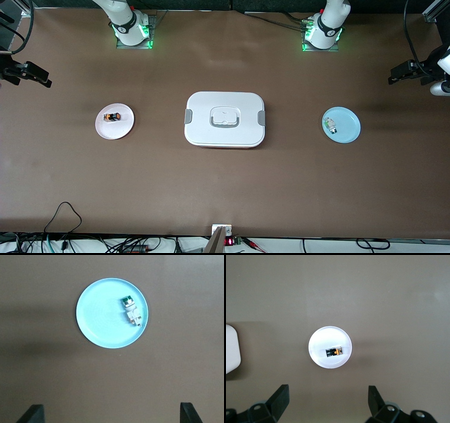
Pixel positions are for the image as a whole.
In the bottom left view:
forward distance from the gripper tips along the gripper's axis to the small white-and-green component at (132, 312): 41 centimetres
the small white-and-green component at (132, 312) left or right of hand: right
